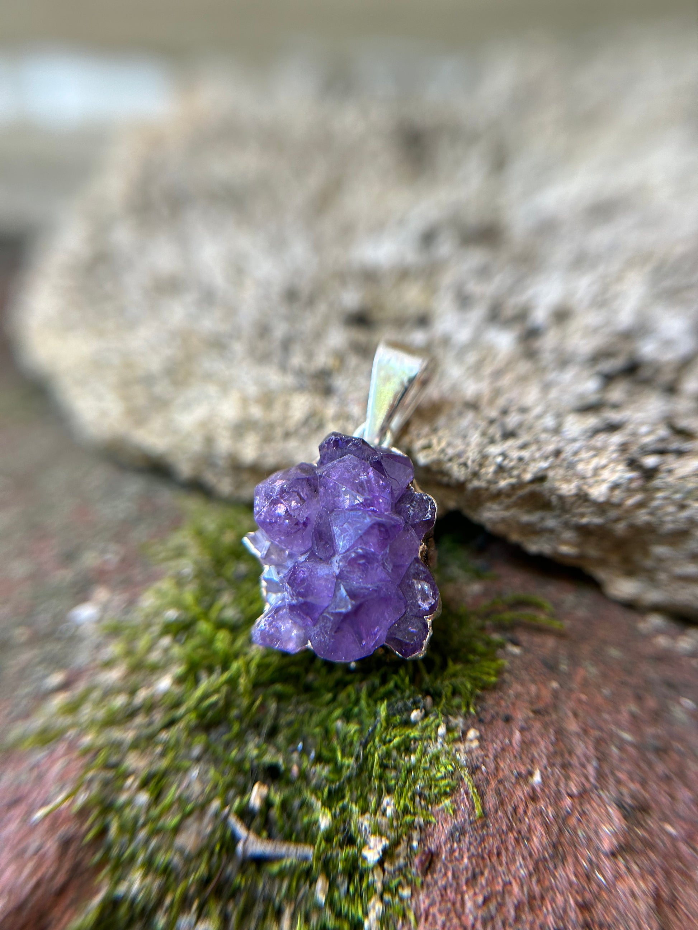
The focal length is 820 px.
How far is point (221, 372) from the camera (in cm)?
10.0
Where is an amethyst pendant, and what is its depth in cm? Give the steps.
Pixel: (351, 537)
Edge pixels: (326, 657), (390, 347)
Apparent span = sqrt((390 - 326)^2 + (657 - 347)^2) = 317 px
Actual span ≈ 2.7 cm
Distance = focal length * actual span / apparent span = 820 * 2.7 / 317 = 7.0 cm
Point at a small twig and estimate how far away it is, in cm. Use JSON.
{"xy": [265, 846], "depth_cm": 6.5}
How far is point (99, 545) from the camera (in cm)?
9.5
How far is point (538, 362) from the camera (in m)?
0.09
